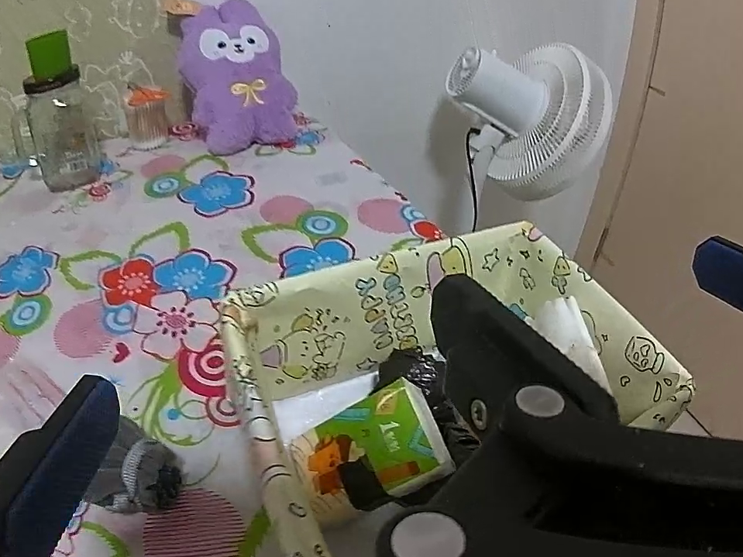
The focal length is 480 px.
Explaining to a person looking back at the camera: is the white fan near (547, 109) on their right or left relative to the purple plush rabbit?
left
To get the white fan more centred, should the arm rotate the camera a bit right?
yes
